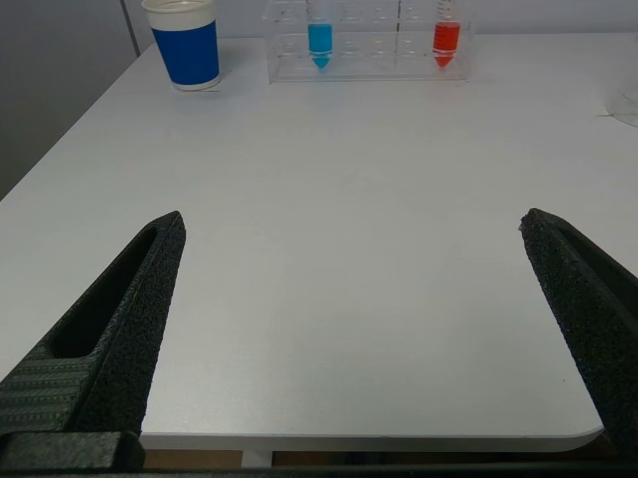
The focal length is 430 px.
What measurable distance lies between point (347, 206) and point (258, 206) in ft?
0.240

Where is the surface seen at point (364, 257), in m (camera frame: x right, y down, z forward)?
(0.033, 0.013, 0.306)

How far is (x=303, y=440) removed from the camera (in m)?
0.214

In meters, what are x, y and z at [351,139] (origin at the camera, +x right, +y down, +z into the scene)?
(0.032, -0.100, 0.426)

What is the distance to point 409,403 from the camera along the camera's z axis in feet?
0.739

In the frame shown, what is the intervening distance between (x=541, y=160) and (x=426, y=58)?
208 mm

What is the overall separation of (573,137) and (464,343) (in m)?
0.286

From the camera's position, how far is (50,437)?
0.061 m

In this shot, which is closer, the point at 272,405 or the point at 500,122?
the point at 272,405

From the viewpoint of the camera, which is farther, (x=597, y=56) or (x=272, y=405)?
(x=597, y=56)

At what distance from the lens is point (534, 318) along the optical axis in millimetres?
262

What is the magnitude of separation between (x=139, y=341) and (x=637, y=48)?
560 millimetres

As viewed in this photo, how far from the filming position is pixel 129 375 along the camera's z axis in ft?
0.273

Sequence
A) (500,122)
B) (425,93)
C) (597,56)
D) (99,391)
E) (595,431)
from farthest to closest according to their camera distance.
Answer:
(597,56) → (425,93) → (500,122) → (595,431) → (99,391)

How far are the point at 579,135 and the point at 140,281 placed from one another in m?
0.456

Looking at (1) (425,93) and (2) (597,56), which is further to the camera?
(2) (597,56)

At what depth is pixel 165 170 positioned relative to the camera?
0.397 m

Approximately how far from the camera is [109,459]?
0.058 meters

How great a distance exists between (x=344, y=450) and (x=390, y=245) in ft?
0.481

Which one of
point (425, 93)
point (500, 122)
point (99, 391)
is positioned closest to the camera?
point (99, 391)

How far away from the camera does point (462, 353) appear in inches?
9.67

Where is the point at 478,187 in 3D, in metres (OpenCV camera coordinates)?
(0.136, -0.044, 0.361)

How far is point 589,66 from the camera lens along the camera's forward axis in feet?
1.778
